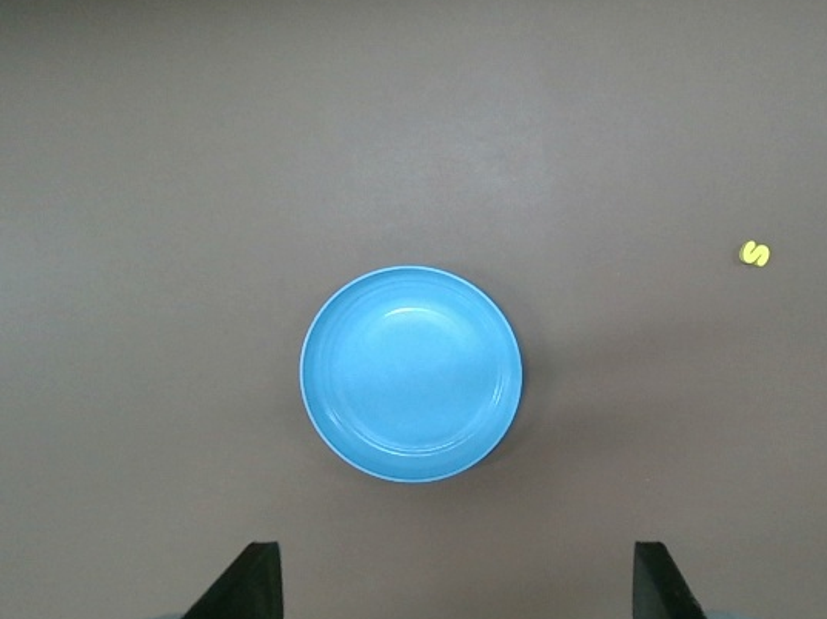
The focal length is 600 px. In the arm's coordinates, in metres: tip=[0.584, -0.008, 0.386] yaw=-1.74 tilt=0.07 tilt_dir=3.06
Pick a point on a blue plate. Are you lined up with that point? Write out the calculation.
Blue plate: pixel (411, 371)
Where the gripper would land: (483, 331)
Offset right in the picture ≈ -0.067 m
Offset up in the picture ≈ -0.037 m
Picture right, in the arm's axes = (cos(yaw), sin(yaw)) = (cos(-1.74), sin(-1.74)) = (-0.168, -0.986)
Picture up, in the arm's axes = (-sin(yaw), cos(yaw)) = (0.986, -0.168)
Move = offset right × picture right + offset up × picture up = -0.067 × (-0.168, -0.986) + (-0.037) × (0.986, -0.168) = (-0.025, 0.072) m
Target = tip + move = (0.584, -0.008) + (-0.025, 0.072) = (0.559, 0.064) m
Distance to move = √((-0.025)² + 0.072²) = 0.076 m
Lined up (within 0.02 m)? 0.076 ≥ 0.02, so no
